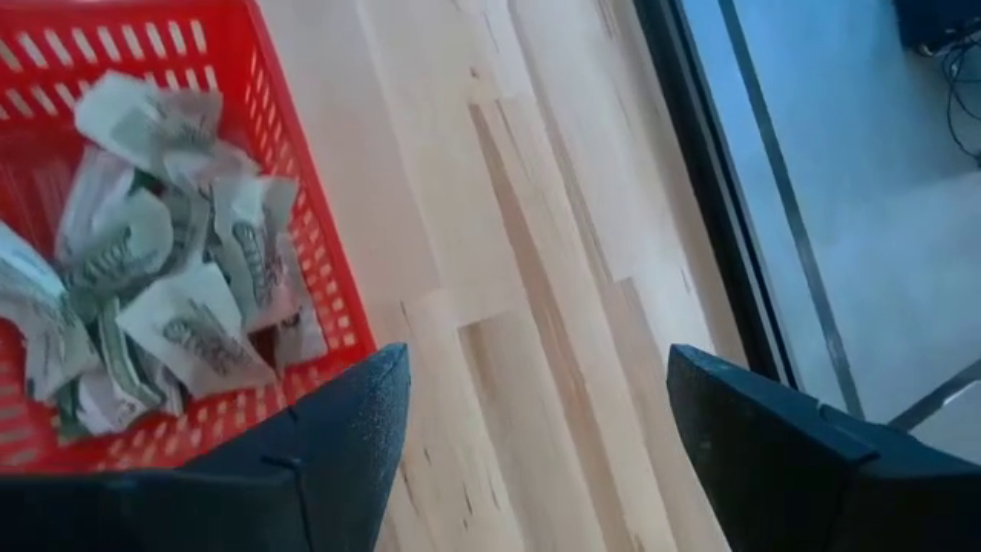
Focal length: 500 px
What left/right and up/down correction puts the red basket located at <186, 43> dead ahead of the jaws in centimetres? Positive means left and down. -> [12.8, -7.3]
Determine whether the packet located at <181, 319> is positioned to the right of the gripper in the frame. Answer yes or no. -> No.
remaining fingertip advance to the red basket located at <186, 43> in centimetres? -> 10.8
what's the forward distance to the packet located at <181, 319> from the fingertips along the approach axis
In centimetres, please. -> 5.8
